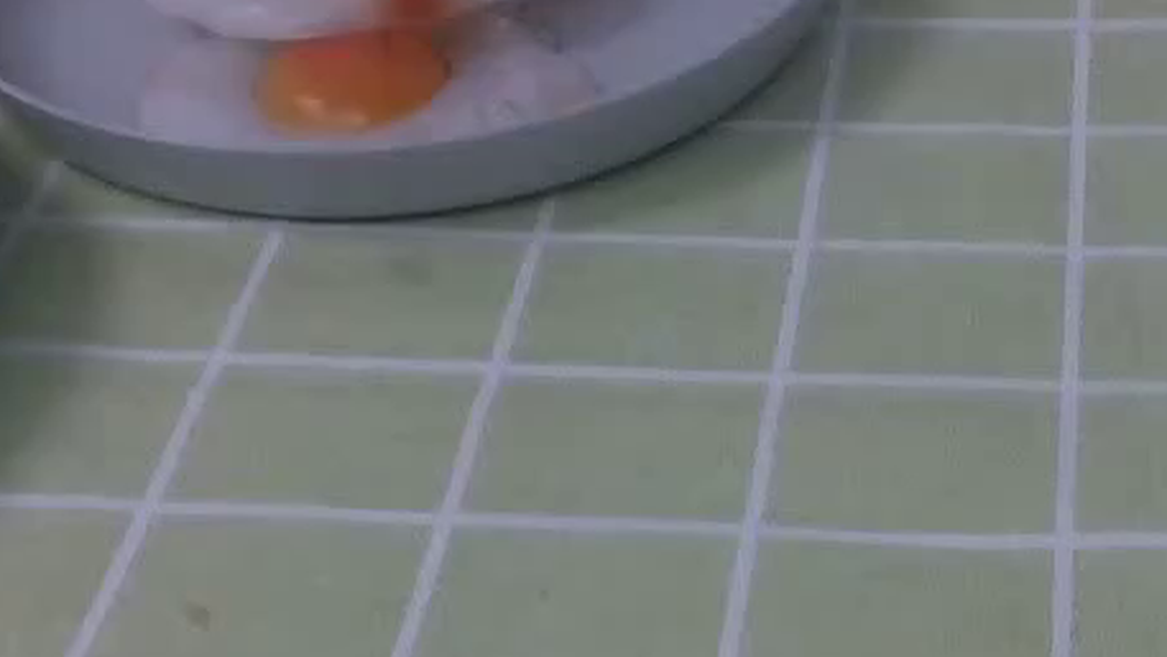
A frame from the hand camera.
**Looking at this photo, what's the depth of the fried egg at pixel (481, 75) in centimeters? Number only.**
44.6

